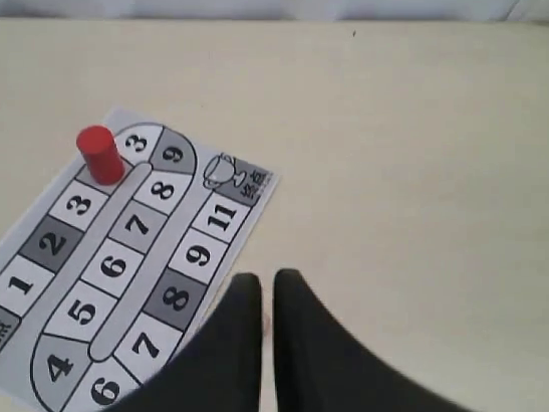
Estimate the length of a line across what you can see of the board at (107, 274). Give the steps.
Real size ≈ 29.2 cm
Edges: (7, 392), (214, 150)
Size in the image = √((214 - 7)² + (392 - 150)²) = 318 px
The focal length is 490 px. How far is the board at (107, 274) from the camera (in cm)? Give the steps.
Depth = focal length · real size / size in the image = 490 · 29.2 / 318 = 45.0 cm
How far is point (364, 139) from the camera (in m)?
0.545
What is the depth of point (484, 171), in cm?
52.4
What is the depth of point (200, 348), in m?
0.081
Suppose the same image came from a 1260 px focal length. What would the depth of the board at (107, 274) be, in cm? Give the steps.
Depth = focal length · real size / size in the image = 1260 · 29.2 / 318 = 115.7 cm
